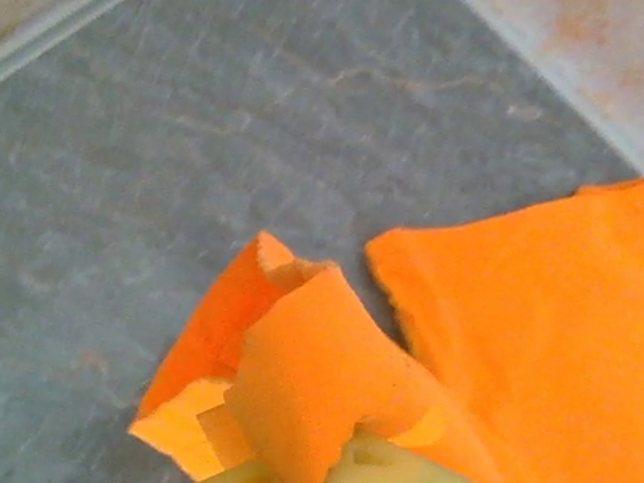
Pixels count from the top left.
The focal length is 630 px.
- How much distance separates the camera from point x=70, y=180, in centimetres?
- approximately 38.9 cm
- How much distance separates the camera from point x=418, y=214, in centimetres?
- approximately 46.9 cm
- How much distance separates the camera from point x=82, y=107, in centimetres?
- approximately 40.6 cm
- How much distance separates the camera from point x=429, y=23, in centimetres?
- approximately 52.9 cm
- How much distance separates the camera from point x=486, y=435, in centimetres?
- approximately 41.5 cm
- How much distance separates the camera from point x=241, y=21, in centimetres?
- approximately 46.7 cm
